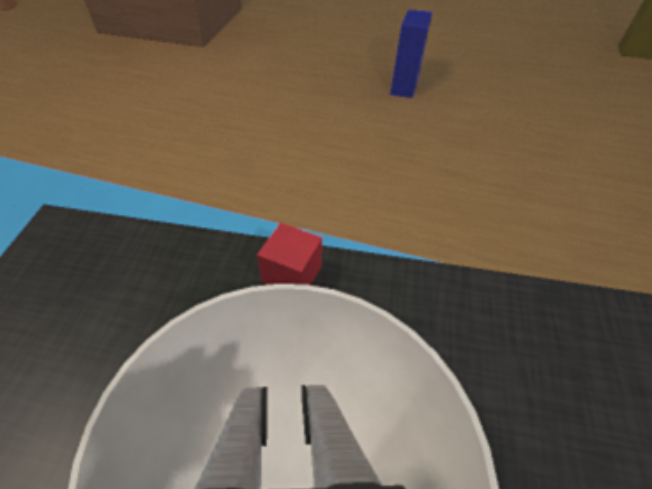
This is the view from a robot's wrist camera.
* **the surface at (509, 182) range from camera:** 1.48m
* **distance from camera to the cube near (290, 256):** 0.30m
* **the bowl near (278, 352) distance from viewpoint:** 0.26m
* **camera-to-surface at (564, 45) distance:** 2.12m
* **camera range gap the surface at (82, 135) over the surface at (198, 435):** 1.38m
